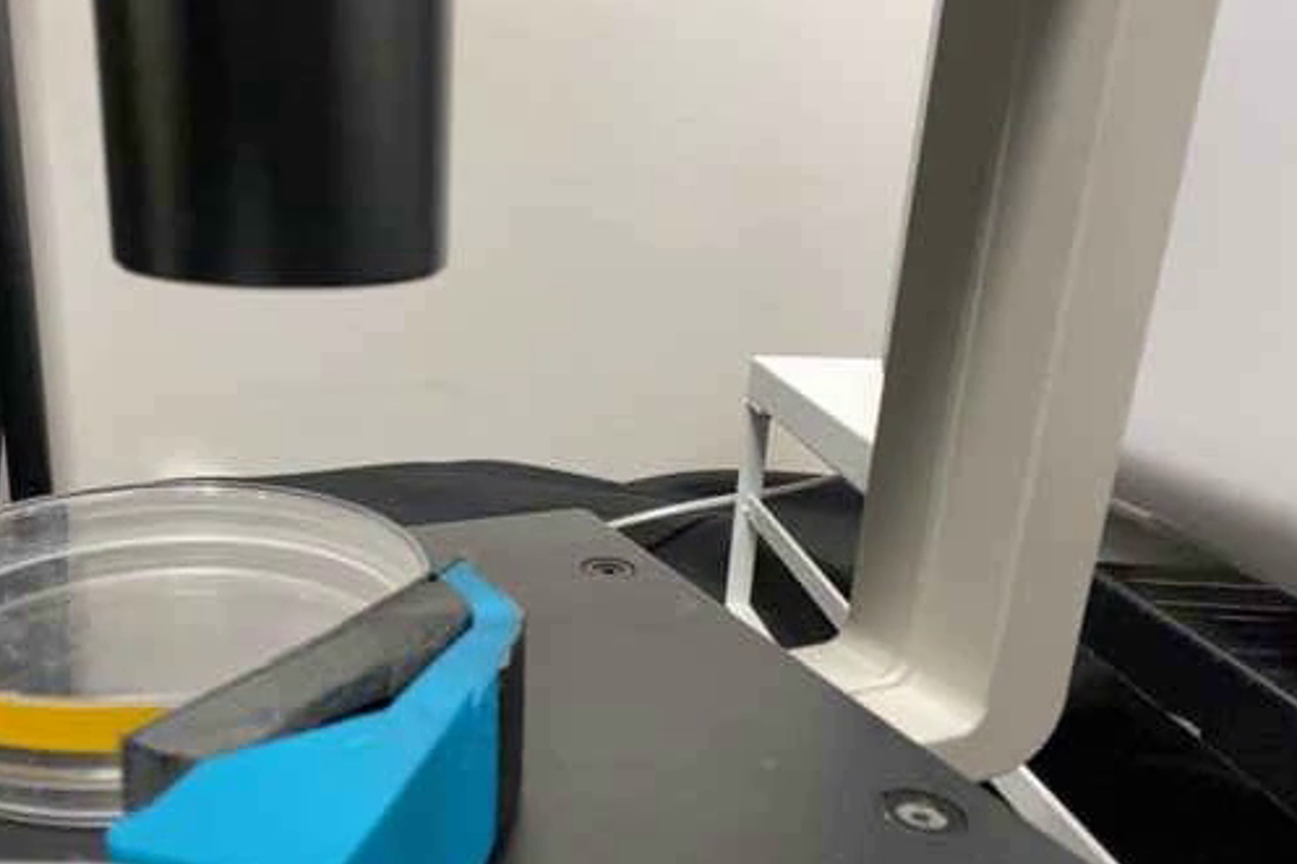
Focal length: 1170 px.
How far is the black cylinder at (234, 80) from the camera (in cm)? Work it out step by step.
Actual size ≈ 4.0 cm
Endpoints: (100, 80), (444, 80)
Size in the image = 444 - 100 = 344 px
Depth = focal length × actual size / size in the image = 1170 × 4.0 / 344 = 13.6 cm
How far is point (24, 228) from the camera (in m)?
0.829
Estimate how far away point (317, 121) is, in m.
0.133
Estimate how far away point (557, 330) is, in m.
0.921
